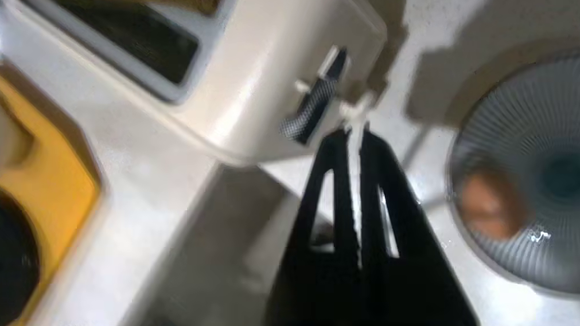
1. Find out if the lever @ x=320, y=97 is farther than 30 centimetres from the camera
no
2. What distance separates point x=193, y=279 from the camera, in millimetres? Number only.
430
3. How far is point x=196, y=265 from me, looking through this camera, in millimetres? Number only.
426
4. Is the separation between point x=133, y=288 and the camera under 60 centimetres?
yes
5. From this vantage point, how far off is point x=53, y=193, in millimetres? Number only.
483
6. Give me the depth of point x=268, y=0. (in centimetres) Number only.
18.4
